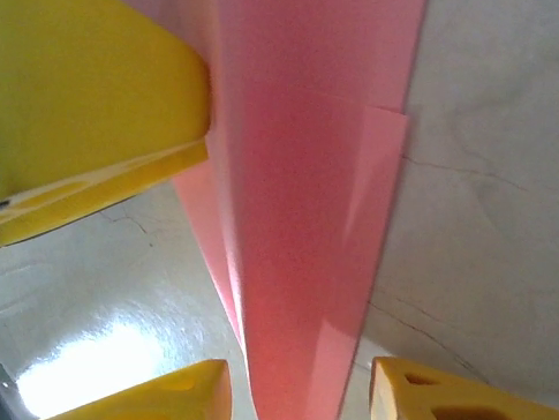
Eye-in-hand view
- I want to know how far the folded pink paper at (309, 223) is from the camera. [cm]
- About 10.3 cm.
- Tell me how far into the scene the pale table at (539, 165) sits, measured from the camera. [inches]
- About 2.9 in.
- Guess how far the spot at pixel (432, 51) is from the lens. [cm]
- About 8.1 cm.
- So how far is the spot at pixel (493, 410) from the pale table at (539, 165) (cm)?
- About 4.0 cm.
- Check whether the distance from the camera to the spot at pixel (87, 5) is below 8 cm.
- Yep.
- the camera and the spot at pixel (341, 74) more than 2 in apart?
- Yep.
